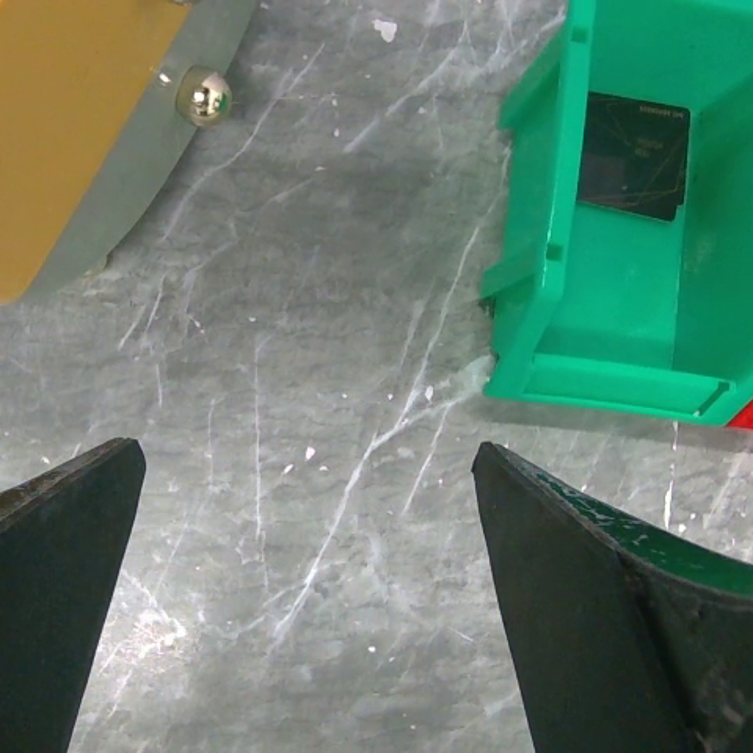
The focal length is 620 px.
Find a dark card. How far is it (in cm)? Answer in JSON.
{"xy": [634, 165], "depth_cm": 32.4}
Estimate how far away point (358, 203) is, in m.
0.312
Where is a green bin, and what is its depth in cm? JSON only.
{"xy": [654, 286], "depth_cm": 32.6}
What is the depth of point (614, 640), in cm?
8.5
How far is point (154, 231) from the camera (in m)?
0.301
